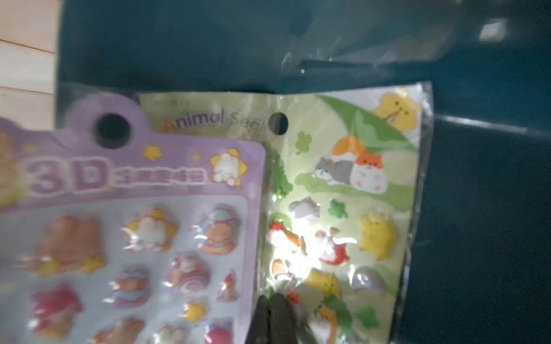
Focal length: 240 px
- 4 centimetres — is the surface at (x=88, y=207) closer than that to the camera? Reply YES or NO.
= NO.
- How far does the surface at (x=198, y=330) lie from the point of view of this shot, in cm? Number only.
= 9.9
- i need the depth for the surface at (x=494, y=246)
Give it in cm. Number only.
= 6.3
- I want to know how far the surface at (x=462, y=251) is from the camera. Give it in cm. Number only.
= 6.8
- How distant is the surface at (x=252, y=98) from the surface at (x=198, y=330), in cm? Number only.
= 9.4
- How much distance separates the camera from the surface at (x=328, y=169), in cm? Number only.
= 8.5
